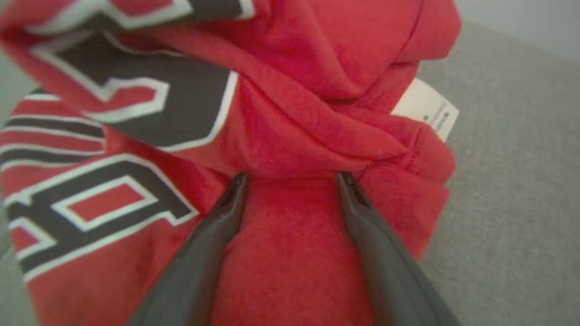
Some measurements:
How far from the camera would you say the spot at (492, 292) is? 7.3 cm.
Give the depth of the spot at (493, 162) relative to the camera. 9.1 cm from the camera.
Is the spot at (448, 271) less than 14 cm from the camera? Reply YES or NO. YES.
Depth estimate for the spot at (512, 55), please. 11.8 cm.
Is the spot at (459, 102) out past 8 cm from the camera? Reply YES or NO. YES.
